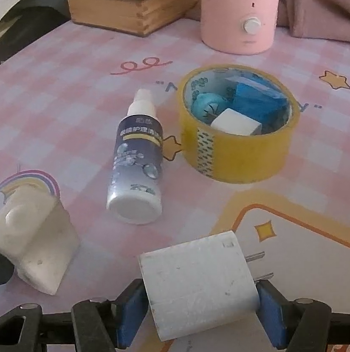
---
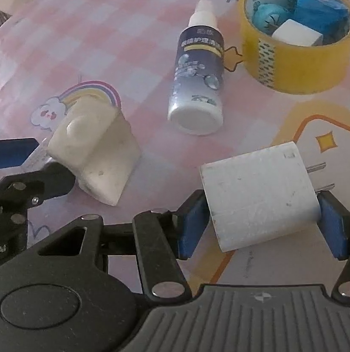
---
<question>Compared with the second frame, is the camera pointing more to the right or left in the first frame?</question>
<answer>Right.</answer>
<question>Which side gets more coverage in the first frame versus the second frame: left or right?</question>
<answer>Right.</answer>
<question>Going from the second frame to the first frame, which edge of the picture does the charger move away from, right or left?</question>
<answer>Right.</answer>
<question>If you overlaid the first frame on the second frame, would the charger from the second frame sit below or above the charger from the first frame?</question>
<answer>Above.</answer>
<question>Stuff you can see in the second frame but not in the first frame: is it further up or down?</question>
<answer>Down.</answer>
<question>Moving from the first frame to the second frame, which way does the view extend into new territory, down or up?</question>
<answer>Down.</answer>
